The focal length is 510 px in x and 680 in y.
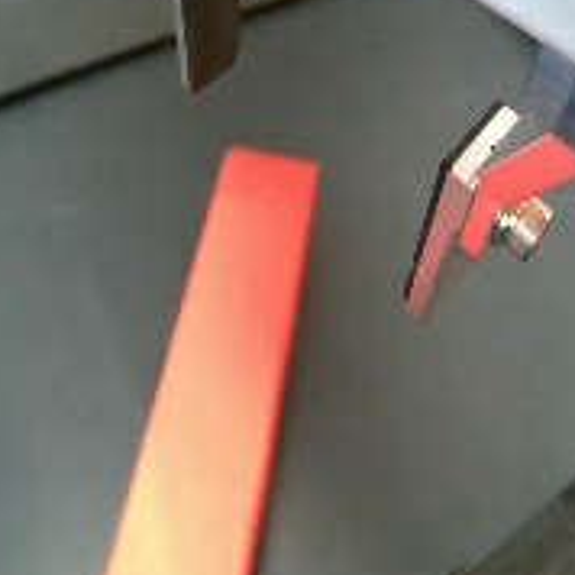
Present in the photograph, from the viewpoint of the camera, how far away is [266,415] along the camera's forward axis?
16.5 cm

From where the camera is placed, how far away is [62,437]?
0.606 feet

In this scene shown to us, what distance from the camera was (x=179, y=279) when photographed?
0.716ft

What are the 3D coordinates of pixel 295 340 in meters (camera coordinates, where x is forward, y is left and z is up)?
(0.206, -0.003, -0.016)

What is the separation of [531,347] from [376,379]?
0.217 feet

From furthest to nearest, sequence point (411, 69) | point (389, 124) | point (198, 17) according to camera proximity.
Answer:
point (411, 69) > point (389, 124) > point (198, 17)

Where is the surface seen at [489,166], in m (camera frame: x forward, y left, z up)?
(0.103, -0.041, 0.019)

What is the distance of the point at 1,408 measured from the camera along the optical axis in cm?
18.9

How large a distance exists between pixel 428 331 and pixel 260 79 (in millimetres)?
143

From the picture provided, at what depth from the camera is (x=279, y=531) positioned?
0.173 m

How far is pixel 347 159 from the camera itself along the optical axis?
9.99 inches

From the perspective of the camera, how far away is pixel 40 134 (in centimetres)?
25.6

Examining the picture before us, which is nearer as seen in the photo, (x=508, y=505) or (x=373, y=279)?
(x=508, y=505)

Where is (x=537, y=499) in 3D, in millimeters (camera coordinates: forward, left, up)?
(181, -88, -56)

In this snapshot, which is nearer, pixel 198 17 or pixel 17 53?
pixel 198 17

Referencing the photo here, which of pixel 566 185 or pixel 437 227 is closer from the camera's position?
pixel 437 227

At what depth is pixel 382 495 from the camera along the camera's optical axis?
7.08 inches

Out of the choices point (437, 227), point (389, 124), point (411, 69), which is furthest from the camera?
point (411, 69)

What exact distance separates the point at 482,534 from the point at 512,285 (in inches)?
3.36

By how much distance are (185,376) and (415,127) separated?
6.47 inches

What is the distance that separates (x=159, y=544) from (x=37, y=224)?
138mm

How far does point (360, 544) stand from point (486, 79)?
211mm

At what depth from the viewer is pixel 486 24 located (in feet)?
1.022
